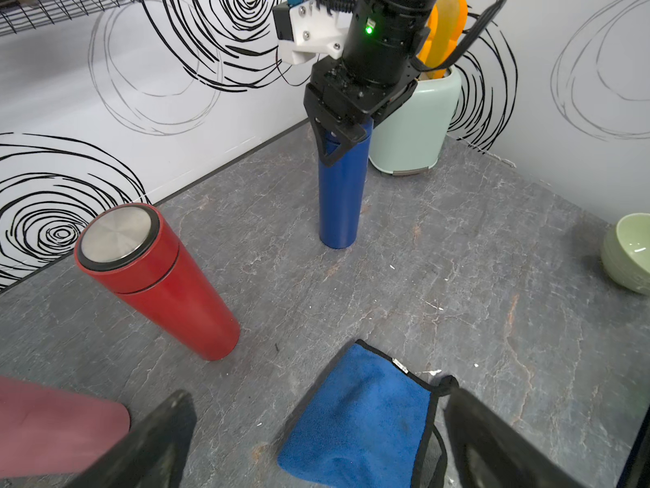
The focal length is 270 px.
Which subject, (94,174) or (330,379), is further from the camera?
(94,174)

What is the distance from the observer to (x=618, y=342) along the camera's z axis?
0.37 m

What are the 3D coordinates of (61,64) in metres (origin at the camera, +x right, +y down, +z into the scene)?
(-0.350, -0.224, 0.356)

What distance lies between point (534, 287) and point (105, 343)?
2.075 ft

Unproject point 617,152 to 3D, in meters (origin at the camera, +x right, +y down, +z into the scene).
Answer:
(0.494, -0.145, 0.473)

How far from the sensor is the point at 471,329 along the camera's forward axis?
38.3 centimetres

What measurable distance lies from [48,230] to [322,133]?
501 mm

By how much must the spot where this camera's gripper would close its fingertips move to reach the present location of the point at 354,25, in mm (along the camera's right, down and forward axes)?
(25, -214, 124)

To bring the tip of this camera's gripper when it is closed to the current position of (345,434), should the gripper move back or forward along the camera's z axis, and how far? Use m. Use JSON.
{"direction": "forward", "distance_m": 0.180}

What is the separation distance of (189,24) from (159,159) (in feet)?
0.72

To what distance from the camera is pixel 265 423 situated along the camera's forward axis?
1.063 ft

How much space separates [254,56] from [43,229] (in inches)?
18.39

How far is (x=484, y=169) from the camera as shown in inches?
22.01

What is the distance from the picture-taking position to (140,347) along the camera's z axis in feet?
1.23

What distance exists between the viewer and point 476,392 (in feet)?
1.12

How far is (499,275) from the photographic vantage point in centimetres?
42.9

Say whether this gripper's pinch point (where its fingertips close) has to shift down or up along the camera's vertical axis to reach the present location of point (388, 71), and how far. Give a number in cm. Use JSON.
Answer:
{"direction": "up", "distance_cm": 18.5}

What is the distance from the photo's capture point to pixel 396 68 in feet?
0.75

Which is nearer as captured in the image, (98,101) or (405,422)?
(405,422)

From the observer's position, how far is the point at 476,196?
519 mm

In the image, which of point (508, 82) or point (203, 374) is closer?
point (203, 374)

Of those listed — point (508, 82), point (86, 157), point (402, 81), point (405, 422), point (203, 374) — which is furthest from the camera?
point (508, 82)

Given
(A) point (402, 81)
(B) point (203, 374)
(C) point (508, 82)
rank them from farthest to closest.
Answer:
(C) point (508, 82), (B) point (203, 374), (A) point (402, 81)

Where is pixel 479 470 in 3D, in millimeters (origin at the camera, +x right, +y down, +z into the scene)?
(45, 61, 79)

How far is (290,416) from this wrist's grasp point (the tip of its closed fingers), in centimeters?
27.8

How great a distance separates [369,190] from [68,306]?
53.0 centimetres

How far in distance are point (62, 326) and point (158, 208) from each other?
8.93 inches
